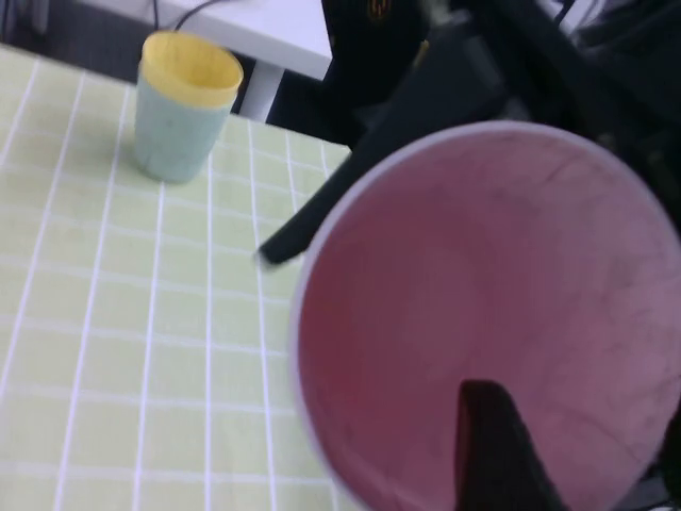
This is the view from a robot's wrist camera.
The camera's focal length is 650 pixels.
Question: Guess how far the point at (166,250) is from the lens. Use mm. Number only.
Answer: 447

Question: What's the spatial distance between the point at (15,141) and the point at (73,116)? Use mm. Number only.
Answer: 54

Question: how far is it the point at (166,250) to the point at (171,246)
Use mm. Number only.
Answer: 6

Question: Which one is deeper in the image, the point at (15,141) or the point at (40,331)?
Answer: point at (15,141)

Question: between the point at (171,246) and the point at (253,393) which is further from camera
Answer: point at (171,246)

